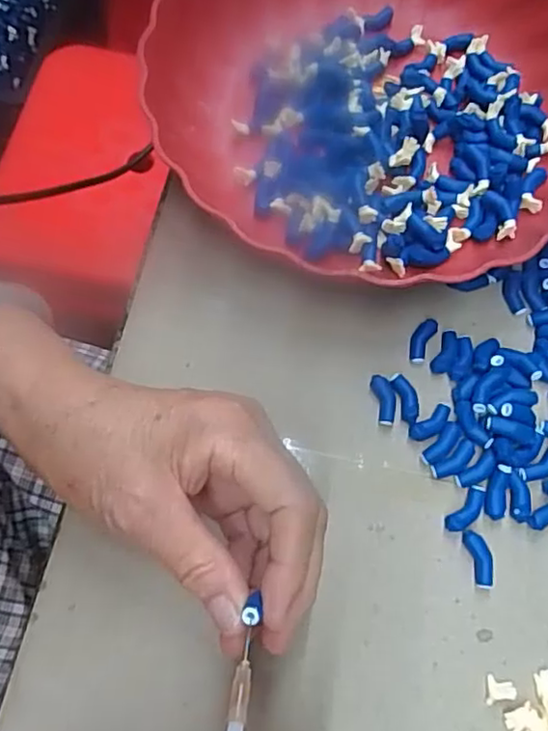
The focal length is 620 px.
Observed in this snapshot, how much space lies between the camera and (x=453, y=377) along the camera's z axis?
30.5cm

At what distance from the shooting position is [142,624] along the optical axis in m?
0.28

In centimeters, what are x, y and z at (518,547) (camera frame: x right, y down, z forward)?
(11.3, 8.3, 28.5)

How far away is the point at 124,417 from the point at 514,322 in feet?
0.67

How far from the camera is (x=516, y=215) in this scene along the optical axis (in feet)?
1.07

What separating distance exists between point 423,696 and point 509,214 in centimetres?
23.2

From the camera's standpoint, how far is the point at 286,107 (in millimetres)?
345

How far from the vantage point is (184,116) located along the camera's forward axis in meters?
0.35

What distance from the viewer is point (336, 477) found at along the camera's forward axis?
0.963 ft

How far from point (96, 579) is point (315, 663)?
4.00 inches

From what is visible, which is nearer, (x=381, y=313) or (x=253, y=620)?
(x=253, y=620)

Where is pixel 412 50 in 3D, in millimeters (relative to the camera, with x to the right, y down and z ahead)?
(85, -194, 366)

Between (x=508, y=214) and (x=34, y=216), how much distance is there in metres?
0.47

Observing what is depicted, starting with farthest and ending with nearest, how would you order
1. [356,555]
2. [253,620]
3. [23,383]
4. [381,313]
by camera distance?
[381,313] > [356,555] > [23,383] > [253,620]

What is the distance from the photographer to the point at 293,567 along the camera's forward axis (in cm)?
22.5

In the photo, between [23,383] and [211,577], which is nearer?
[211,577]

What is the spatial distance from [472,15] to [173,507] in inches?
13.39

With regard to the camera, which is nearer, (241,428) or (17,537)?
(241,428)

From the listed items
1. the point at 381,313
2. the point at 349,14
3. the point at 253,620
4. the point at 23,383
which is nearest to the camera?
the point at 253,620

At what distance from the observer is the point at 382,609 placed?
0.28 meters

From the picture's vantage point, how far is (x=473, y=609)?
0.28 metres

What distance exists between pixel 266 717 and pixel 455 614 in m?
0.09

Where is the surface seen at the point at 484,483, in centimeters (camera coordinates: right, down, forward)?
(9.9, 5.5, 28.8)
